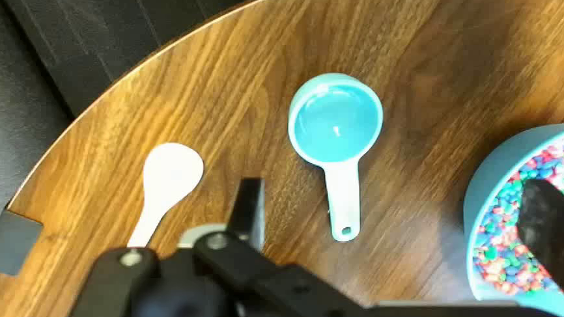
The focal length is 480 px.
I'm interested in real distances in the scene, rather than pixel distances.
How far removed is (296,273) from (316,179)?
264 millimetres

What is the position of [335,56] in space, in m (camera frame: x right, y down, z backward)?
(0.037, -0.069, -0.322)

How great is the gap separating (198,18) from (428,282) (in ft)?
3.43

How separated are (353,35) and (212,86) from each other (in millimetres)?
100

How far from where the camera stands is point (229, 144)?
1.108 feet

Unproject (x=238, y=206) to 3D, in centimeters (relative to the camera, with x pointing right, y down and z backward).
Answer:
(-1.2, 1.4, -13.8)

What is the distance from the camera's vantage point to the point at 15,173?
99.4 centimetres

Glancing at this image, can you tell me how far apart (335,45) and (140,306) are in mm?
252

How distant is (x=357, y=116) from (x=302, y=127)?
38 millimetres

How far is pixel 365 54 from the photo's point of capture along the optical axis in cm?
32.3

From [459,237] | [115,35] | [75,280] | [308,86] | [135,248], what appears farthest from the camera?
[115,35]

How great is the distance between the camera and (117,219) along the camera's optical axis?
351 mm

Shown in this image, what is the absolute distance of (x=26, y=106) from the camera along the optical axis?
1.05 m

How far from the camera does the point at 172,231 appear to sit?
36.1 cm

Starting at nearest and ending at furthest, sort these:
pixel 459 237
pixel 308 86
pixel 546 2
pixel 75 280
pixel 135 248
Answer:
1. pixel 135 248
2. pixel 308 86
3. pixel 546 2
4. pixel 75 280
5. pixel 459 237

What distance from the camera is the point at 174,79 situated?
314mm

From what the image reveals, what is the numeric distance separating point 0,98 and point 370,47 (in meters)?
0.93

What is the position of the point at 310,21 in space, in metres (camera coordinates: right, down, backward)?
(0.019, -0.090, -0.309)

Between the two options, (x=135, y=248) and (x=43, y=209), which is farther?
(x=43, y=209)

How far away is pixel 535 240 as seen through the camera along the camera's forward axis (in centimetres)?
14.8

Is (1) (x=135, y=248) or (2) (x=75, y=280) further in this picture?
(2) (x=75, y=280)

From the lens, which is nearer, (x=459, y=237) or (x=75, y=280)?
(x=75, y=280)

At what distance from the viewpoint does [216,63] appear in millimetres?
313
